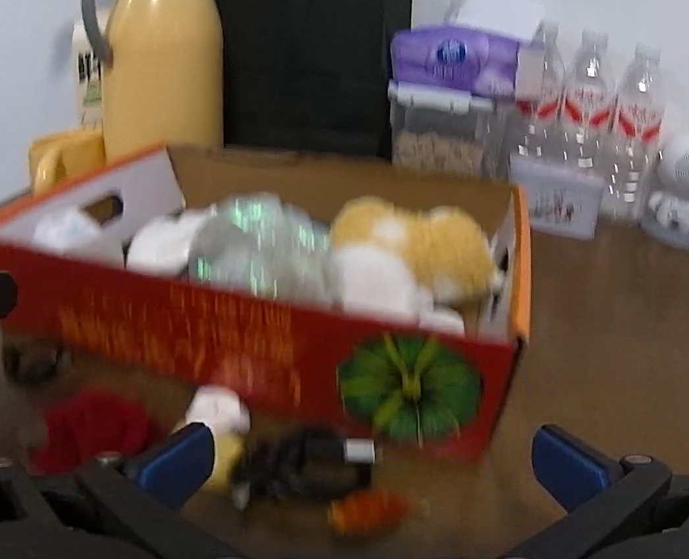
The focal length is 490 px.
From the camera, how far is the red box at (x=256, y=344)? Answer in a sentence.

Relative to the camera, the red box at (x=256, y=344) sits at a depth of 20 centimetres.

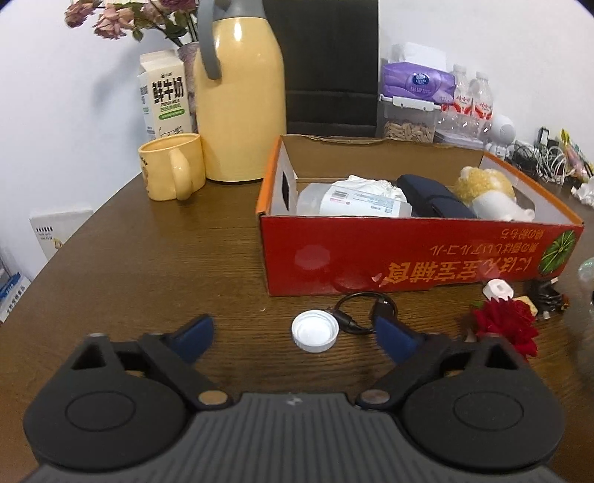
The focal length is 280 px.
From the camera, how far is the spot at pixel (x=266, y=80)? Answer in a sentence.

Relative to the camera, the spot at pixel (x=266, y=80) sits at a depth of 33 centimetres.

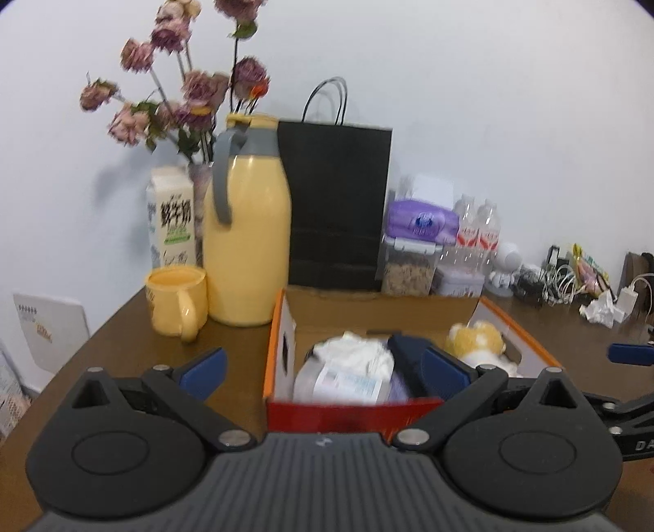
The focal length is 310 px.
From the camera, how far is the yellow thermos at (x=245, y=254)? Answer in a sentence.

Relative to the camera, the yellow thermos at (x=245, y=254) sits at a depth of 42 centimetres.

